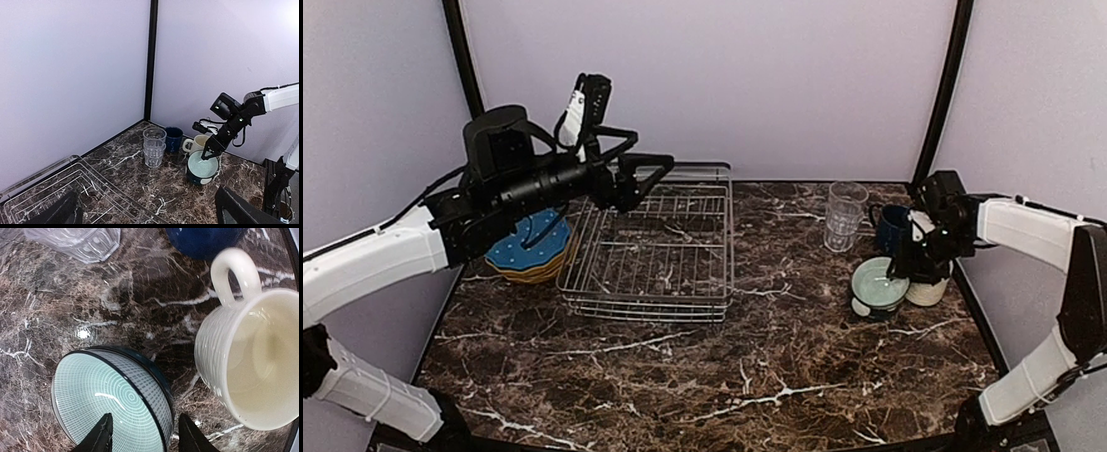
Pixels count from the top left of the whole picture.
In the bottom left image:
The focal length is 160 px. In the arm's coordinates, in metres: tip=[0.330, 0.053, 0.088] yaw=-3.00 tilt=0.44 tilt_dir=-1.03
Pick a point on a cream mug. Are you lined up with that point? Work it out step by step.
Cream mug: at (262, 368)
Where the gripper would land: (158, 384)
Error right in the picture ≈ 0.116 m
Error up in the picture ≈ 0.019 m
Picture right, in the arm's axes = (cos(yaw), sin(yaw)) = (cos(-3.00), sin(-3.00)) = (-0.990, -0.141)
Picture up, in the arm's axes = (-sin(yaw), cos(yaw)) = (0.141, -0.990)
Move = error right × picture right + error up × picture up = 0.116 × (-0.990, -0.141) + 0.019 × (0.141, -0.990) = (-0.112, -0.035) m
Target = tip + move = (0.330, 0.053) + (-0.112, -0.035) = (0.218, 0.018) m
Length of the move = √((-0.112)² + (-0.035)²) = 0.117 m
Lined up (within 0.02 m)? 0.117 ≥ 0.02, so no
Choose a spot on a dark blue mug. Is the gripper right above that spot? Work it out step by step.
Dark blue mug: at (205, 239)
Where the gripper would land: (158, 384)
Error right in the picture ≈ 0.045 m
Error up in the picture ≈ 0.133 m
Picture right, in the arm's axes = (cos(yaw), sin(yaw)) = (cos(-3.00), sin(-3.00)) = (-0.990, -0.141)
Picture up, in the arm's axes = (-sin(yaw), cos(yaw)) = (0.141, -0.990)
Move = error right × picture right + error up × picture up = 0.045 × (-0.990, -0.141) + 0.133 × (0.141, -0.990) = (-0.026, -0.138) m
Target = tip + move = (0.330, 0.053) + (-0.026, -0.138) = (0.304, -0.085) m
Length of the move = √((-0.026)² + (-0.138)²) = 0.140 m
Lined up (within 0.02 m)? 0.140 ≥ 0.02, so no
